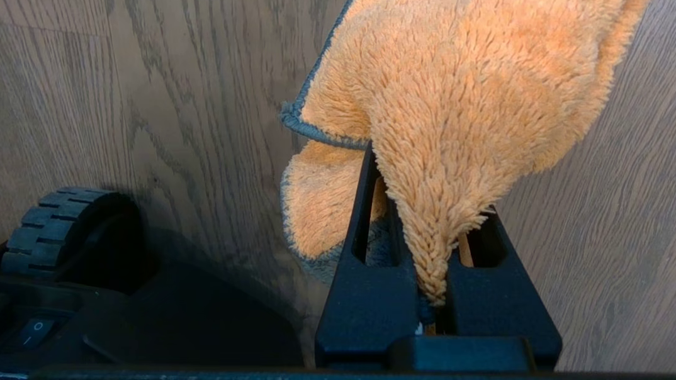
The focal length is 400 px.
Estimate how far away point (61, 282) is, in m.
0.358
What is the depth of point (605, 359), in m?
0.548
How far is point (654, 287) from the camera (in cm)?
49.1
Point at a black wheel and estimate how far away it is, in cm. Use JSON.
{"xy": [57, 224], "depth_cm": 38.4}
